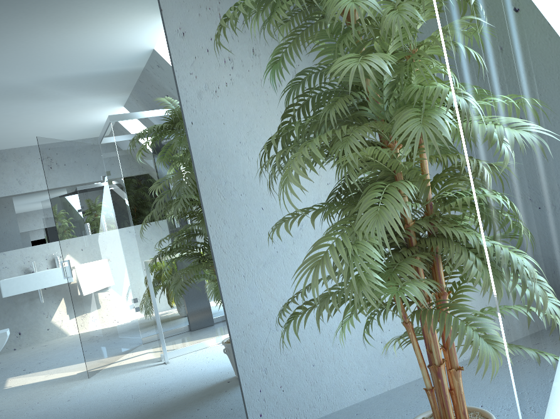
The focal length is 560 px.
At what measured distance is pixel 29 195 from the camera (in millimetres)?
2349

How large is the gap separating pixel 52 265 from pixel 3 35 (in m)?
0.99

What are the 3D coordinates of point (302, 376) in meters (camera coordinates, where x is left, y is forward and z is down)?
(-0.11, 2.74, 0.83)

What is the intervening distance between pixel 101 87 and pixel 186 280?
37.3 inches

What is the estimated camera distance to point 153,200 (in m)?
2.54

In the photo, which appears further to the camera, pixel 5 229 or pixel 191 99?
pixel 191 99

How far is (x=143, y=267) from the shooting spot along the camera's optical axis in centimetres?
251

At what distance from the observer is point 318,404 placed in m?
2.76

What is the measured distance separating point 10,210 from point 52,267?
292 mm

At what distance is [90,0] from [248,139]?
0.93 m

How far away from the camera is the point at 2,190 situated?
2.31 metres

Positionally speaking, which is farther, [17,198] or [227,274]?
[227,274]

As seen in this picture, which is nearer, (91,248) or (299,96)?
(299,96)

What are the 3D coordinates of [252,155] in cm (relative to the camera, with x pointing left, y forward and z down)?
(13, 273, -26)

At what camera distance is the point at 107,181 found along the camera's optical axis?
2.47 meters

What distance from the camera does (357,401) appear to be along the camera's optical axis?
9.34 feet

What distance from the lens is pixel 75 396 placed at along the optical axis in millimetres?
2356

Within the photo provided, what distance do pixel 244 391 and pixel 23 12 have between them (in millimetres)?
1944

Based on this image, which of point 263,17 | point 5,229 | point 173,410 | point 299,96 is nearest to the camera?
point 299,96

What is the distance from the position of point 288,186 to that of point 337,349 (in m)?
1.60

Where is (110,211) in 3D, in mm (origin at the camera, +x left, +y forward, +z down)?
(748, 2467, 8)

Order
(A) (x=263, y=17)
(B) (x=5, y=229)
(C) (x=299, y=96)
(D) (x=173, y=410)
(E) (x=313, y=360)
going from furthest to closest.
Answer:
(E) (x=313, y=360)
(D) (x=173, y=410)
(B) (x=5, y=229)
(A) (x=263, y=17)
(C) (x=299, y=96)

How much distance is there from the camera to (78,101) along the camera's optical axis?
2.45m
